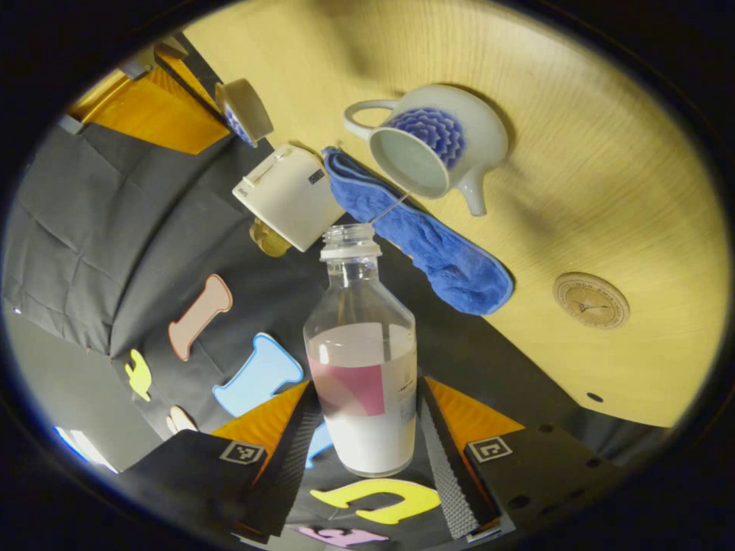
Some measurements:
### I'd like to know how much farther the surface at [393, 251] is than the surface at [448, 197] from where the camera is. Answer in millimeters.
Roughly 308mm.

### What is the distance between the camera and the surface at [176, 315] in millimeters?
Somewhere near 592mm.

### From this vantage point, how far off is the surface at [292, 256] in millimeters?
The depth is 582mm.

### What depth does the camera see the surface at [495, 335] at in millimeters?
Close to 492mm.

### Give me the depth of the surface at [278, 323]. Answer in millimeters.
That's 548mm.

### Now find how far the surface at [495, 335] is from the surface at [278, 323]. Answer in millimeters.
Just about 512mm.

